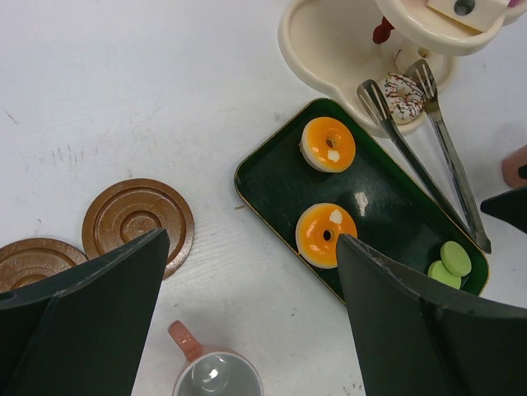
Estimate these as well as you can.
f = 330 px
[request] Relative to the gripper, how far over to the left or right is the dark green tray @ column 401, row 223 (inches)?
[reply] 7.0 inches to the right
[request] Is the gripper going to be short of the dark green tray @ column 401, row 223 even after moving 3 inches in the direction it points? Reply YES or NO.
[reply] YES
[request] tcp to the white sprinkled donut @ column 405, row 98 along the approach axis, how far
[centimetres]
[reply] approx. 29.3 centimetres
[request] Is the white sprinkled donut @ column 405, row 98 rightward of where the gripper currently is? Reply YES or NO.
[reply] YES
